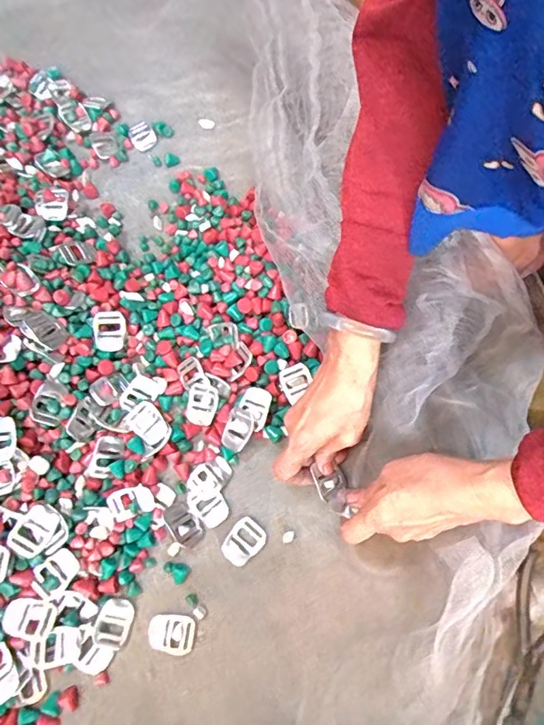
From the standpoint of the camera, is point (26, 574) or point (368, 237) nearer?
point (368, 237)

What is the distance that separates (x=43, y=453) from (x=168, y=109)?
0.417m

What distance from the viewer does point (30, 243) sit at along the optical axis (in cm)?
50.4

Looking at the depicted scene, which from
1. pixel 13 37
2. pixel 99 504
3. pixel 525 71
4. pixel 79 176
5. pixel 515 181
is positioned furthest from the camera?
pixel 13 37

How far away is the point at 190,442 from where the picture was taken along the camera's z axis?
0.475 meters

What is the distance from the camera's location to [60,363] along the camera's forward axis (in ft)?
1.557

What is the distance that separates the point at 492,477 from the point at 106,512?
32.5cm

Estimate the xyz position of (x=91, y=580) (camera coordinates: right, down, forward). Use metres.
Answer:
(-0.157, 0.190, 0.431)

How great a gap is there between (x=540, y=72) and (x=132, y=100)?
20.92 inches

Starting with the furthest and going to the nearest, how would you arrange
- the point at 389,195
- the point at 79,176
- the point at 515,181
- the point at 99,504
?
1. the point at 79,176
2. the point at 99,504
3. the point at 389,195
4. the point at 515,181

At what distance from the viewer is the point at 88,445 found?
0.465m

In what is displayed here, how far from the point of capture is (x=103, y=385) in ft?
1.555

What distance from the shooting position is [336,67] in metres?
0.431

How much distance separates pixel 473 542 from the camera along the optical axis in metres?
0.375

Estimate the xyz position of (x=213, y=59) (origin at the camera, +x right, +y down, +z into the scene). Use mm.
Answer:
(-67, -348, 568)

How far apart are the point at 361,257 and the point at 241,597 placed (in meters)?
0.309

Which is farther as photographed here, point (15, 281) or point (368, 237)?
point (15, 281)

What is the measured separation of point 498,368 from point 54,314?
41.3 cm

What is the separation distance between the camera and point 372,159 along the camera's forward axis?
1.112 feet

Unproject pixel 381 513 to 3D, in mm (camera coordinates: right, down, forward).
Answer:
(83, 114, 376)

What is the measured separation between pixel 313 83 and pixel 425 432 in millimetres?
319

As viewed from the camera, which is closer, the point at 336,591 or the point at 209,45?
the point at 336,591

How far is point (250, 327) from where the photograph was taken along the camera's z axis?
490 mm
